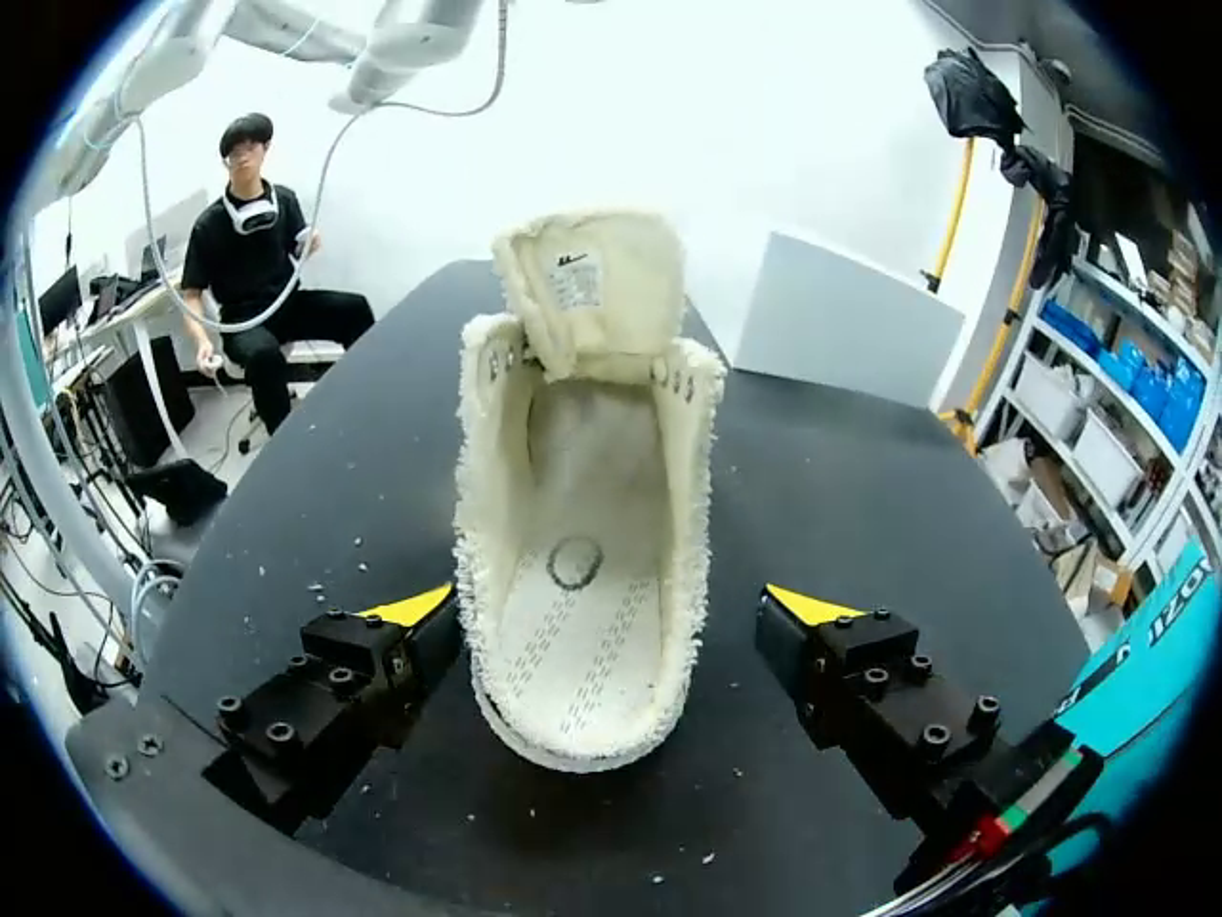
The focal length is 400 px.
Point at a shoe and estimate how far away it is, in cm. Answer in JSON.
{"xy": [592, 612], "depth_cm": 14.7}
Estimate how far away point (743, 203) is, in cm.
120.8
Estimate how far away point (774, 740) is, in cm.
12.0
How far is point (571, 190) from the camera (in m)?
1.17
